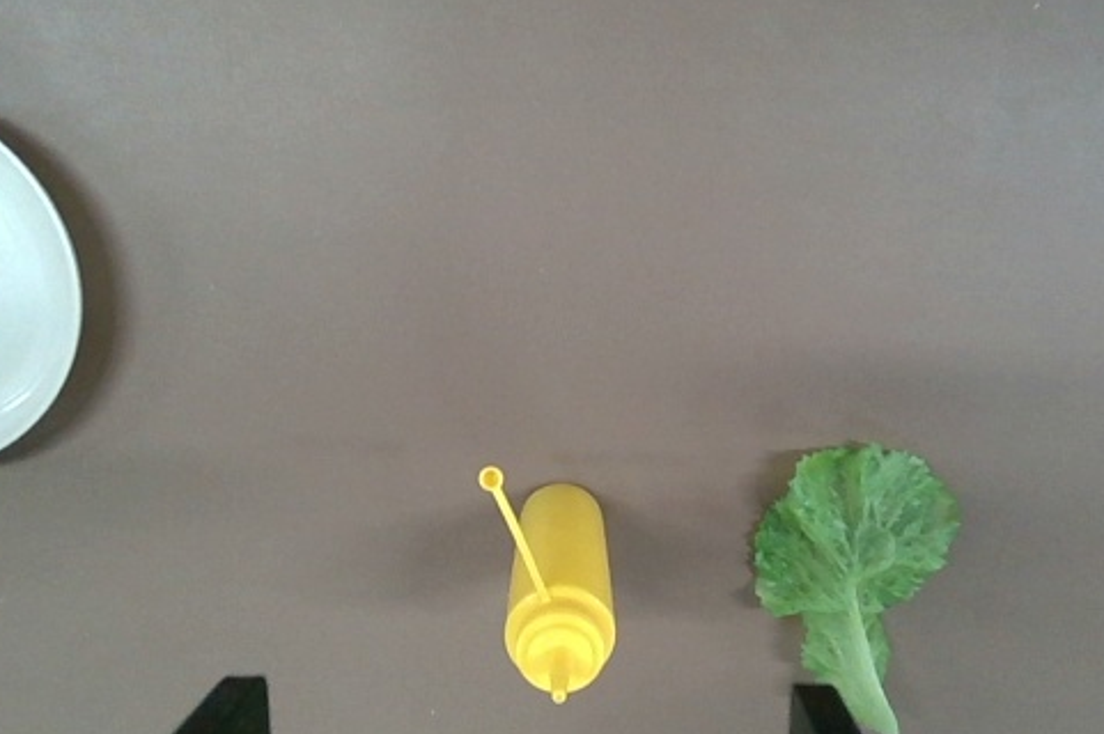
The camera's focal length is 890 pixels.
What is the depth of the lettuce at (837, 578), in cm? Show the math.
True size ≈ 9.5 cm
Opposite edges: (753, 554), (907, 598)
Size in pixels = √((907 − 753)² + (598 − 554)²) = 160 px
Distance from the camera = focal length × true size ÷ size in pixels = 890 × 9.5 ÷ 160 = 52.8 cm
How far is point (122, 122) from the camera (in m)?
0.46
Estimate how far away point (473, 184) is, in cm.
47.0
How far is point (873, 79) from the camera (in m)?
0.47
